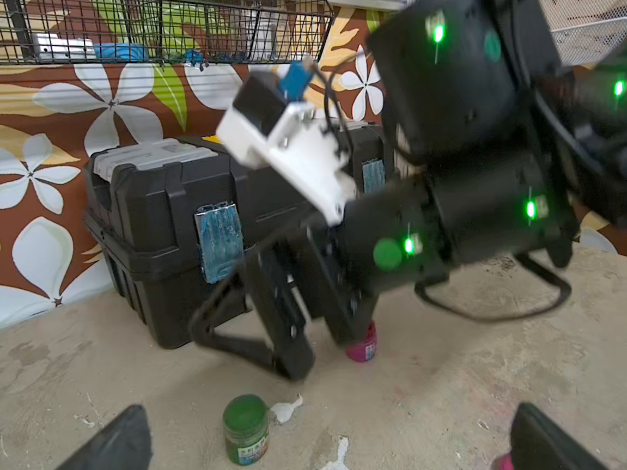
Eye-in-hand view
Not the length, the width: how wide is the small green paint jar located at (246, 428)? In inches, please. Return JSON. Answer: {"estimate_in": 1.3}
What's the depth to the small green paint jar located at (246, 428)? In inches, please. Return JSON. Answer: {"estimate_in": 10.7}
